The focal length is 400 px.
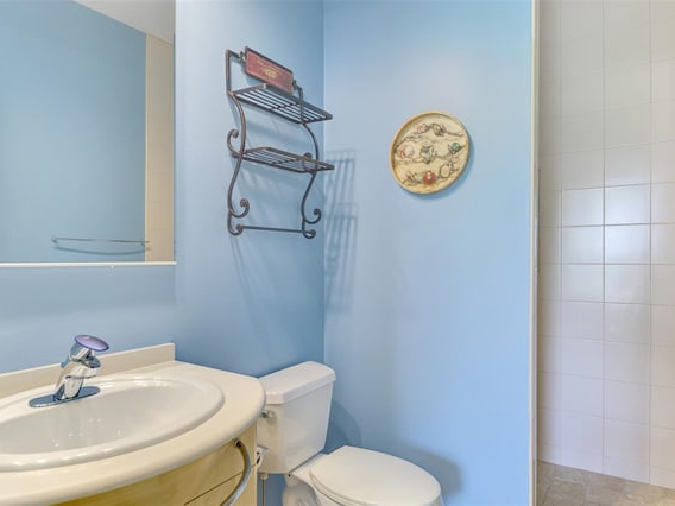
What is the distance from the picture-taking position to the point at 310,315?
5.74 ft

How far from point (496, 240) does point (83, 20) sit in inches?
58.1

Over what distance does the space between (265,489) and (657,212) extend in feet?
7.31

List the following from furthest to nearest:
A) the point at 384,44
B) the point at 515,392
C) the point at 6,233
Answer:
the point at 384,44
the point at 515,392
the point at 6,233

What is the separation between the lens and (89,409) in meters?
0.83

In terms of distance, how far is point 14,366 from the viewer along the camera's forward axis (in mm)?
874

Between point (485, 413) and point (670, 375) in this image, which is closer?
point (485, 413)

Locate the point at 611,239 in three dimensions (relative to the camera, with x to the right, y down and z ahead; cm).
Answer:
(147, -7, 209)

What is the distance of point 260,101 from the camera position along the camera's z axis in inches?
57.9

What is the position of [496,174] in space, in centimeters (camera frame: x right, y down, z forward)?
(60, -30, 148)

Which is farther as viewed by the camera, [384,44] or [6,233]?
[384,44]

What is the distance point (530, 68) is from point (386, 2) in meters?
0.69

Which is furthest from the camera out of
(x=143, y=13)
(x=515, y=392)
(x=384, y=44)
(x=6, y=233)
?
(x=384, y=44)

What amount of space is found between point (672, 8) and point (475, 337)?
1.92 m

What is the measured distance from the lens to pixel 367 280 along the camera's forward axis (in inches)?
68.7

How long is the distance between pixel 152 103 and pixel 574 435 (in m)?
2.60

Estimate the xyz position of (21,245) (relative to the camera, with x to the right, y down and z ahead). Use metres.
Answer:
(-0.75, -0.02, 0.96)

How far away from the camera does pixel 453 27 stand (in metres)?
1.55

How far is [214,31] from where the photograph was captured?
1.32 m

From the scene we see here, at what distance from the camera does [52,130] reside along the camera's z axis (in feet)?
3.41

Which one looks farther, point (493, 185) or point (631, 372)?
point (631, 372)

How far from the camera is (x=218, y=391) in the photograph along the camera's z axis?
2.77ft

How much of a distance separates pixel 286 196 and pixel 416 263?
598 millimetres
